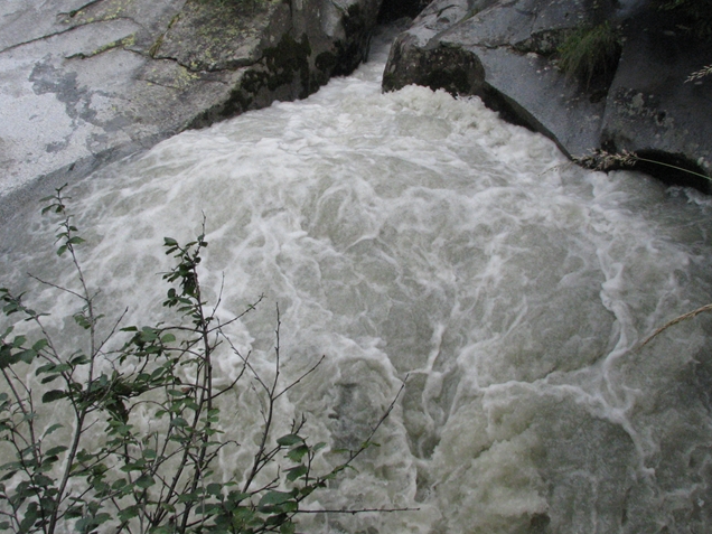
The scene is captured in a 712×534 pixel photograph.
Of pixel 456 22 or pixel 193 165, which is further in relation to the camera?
pixel 456 22

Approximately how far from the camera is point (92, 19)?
5.24 m

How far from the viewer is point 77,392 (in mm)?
1415

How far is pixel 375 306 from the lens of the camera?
9.65ft

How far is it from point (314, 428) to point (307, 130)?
2.80 metres

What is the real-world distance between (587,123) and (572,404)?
8.01ft

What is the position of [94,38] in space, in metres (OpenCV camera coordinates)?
(-2.47, -2.16, 5.02)

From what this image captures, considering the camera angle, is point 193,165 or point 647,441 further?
point 193,165

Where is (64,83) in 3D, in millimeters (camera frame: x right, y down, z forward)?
(-2526, -1591, 4616)

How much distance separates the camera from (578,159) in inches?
148

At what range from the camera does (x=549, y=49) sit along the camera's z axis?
4.46 m

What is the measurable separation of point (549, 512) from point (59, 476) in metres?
2.08

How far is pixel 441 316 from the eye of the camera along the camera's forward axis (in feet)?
9.56

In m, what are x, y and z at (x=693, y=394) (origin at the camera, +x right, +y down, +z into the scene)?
(1.52, 0.57, 2.44)

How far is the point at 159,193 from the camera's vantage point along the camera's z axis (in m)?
3.69

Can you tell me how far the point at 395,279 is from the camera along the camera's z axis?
3071 mm

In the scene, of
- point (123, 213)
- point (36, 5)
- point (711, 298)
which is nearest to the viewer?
point (711, 298)

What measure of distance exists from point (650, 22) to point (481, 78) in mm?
1295

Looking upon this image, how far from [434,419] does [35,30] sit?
17.5 feet

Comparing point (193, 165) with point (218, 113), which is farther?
point (218, 113)

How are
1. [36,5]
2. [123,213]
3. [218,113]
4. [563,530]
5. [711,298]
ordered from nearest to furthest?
[563,530] < [711,298] < [123,213] < [218,113] < [36,5]

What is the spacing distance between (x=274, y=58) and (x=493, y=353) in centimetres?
364

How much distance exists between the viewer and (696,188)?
3469mm
